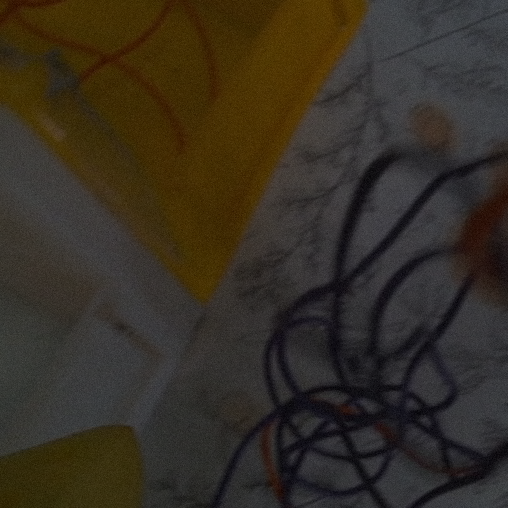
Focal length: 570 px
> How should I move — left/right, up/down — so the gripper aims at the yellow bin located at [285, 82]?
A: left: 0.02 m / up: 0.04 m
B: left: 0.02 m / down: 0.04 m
A
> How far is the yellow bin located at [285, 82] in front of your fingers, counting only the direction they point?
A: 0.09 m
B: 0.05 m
A
